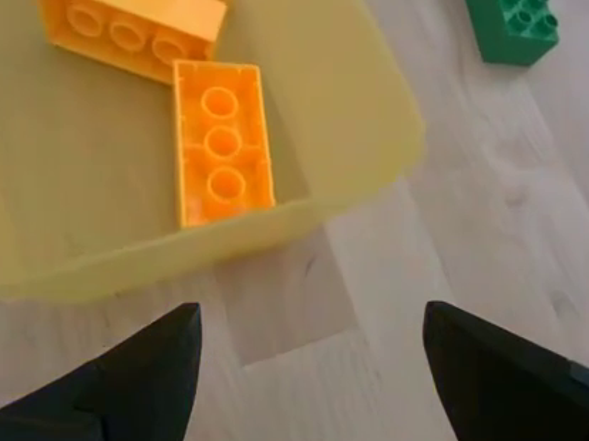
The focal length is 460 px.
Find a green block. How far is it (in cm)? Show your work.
Location: (515, 24)
Edges: (473, 24), (556, 24)
Size in the image = 556 - 473 = 83 px
Real size: about 3.9 cm
Depth = focal length * real size / size in the image = 460 * 3.9 / 83 = 21.6 cm
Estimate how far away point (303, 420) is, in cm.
15.7
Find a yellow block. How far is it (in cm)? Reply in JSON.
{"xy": [137, 26], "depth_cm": 15.8}
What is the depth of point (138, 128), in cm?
17.6
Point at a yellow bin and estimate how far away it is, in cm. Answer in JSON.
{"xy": [29, 131], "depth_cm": 16.6}
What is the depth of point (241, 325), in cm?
16.4
